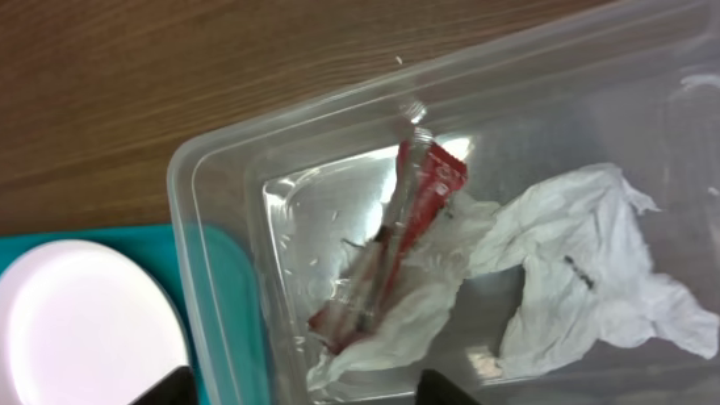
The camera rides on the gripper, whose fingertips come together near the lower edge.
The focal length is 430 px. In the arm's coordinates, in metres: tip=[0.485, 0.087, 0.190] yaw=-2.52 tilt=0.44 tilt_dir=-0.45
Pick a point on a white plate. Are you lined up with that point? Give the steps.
White plate: at (82, 341)
Going straight down, the gripper lands at: (364, 286)
Gap right in the picture ≈ -0.225 m
Gap up in the picture ≈ -0.062 m
Picture right, in the arm's axes = (cos(yaw), sin(yaw)) = (cos(-2.52), sin(-2.52)) = (-0.813, -0.582)
Picture up, in the arm's axes = (-sin(yaw), cos(yaw)) = (0.582, -0.813)
Move = gap right × picture right + gap up × picture up = -0.225 × (-0.813, -0.582) + (-0.062) × (0.582, -0.813) = (0.147, 0.181) m
Goal = tip + move = (0.485, 0.087) + (0.147, 0.181) = (0.632, 0.268) m
Length of the move = √(0.147² + 0.181²) = 0.233 m
Lined up (within 0.02 m)? 0.233 ≥ 0.02, so no
